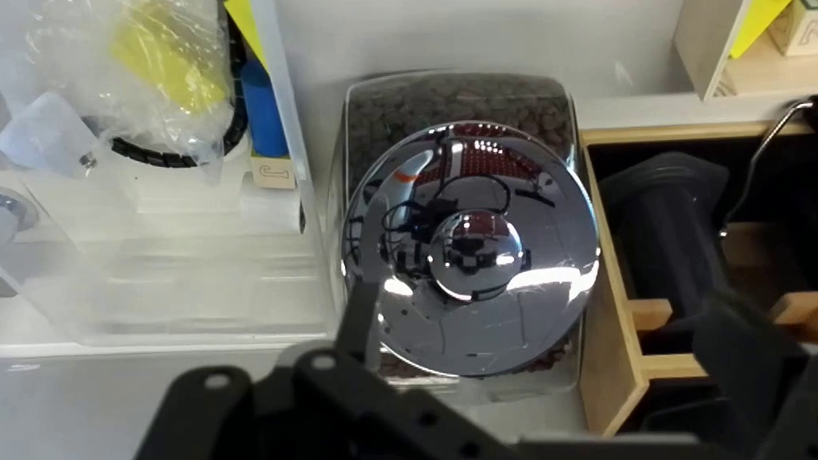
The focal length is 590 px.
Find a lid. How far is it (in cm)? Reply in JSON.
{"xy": [470, 211], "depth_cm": 28.4}
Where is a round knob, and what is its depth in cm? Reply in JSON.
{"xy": [474, 246], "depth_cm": 28.2}
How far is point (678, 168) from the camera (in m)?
0.417
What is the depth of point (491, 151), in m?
0.290
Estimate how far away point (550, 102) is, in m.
0.324
